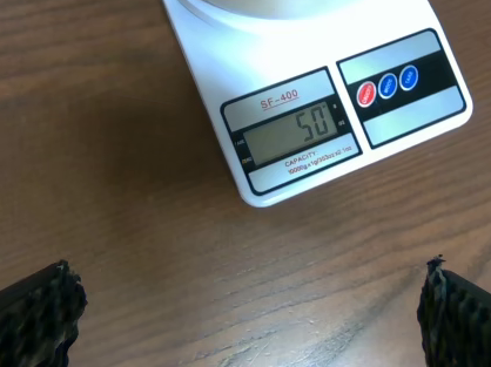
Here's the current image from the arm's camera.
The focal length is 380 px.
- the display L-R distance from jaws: right: 29 millimeters
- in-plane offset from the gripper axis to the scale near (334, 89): right: 46 millimeters; up: 10 millimeters
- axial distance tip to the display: 131 millimeters
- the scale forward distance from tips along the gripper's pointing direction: 144 millimeters
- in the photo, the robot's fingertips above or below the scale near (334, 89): below
